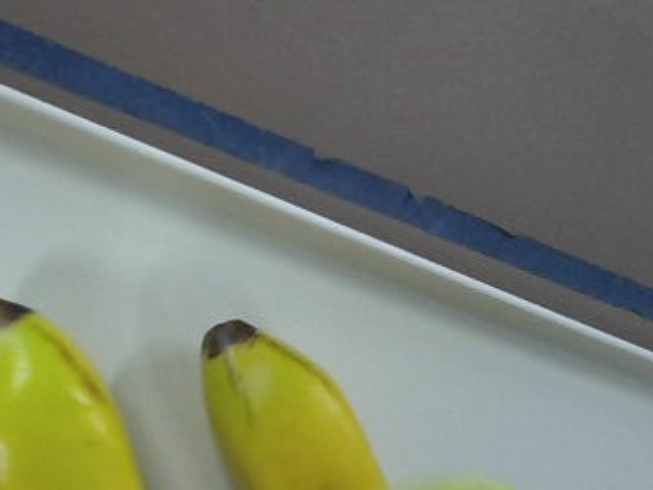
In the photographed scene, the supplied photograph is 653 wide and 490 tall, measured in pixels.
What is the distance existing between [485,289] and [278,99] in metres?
0.078

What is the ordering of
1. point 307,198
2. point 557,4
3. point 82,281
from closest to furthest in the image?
point 82,281, point 307,198, point 557,4

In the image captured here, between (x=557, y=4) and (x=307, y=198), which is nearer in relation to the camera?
(x=307, y=198)

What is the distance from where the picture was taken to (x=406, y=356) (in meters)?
0.256

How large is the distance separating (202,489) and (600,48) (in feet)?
0.578

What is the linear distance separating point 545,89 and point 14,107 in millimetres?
153

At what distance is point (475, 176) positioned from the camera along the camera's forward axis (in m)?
0.266

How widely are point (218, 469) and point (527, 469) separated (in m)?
0.094

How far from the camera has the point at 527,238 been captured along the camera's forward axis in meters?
0.274

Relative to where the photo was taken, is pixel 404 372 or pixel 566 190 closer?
pixel 404 372

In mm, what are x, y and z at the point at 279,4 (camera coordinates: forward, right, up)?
(240, -12, 63)

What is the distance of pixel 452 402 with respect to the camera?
26.2 cm

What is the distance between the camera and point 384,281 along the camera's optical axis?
0.825 feet

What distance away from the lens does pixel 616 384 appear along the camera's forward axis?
0.284 m

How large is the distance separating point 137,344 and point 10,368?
44mm

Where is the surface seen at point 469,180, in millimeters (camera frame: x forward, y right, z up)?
(265, 41, 19)

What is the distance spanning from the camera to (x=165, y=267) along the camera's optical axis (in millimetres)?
228

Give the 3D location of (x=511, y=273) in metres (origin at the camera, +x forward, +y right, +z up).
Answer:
(0.272, 0.055, -0.008)

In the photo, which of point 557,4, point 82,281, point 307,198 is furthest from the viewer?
point 557,4

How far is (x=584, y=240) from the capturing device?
11.12 inches

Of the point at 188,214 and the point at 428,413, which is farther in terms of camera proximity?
the point at 428,413

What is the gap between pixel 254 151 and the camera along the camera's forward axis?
238 millimetres

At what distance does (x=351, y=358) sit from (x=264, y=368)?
0.144ft
